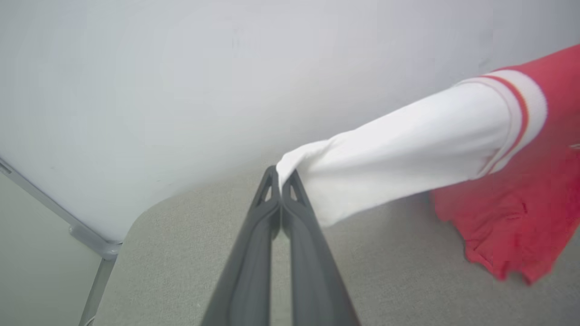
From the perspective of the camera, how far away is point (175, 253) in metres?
0.407

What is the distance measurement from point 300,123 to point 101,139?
0.557m

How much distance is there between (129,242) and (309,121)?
54.8 cm

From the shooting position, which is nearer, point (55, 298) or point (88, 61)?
point (88, 61)

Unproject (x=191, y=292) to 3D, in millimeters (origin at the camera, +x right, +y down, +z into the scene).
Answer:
(-154, 215, 344)

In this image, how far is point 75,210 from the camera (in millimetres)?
717

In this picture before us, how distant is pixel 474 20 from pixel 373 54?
1.035 ft

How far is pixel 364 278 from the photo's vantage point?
1.003 ft

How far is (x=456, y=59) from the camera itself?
665 millimetres

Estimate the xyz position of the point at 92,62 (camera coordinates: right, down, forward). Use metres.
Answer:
(-0.449, -0.214, 0.488)

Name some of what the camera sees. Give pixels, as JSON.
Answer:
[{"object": "white sleeve cuff", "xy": [299, 165]}]

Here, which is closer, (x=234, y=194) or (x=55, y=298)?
(x=234, y=194)

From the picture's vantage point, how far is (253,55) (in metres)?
0.549

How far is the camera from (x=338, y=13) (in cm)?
53.1

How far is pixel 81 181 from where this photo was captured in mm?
656

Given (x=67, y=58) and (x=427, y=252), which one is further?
(x=67, y=58)

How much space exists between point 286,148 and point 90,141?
550 millimetres

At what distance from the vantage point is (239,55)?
543 millimetres
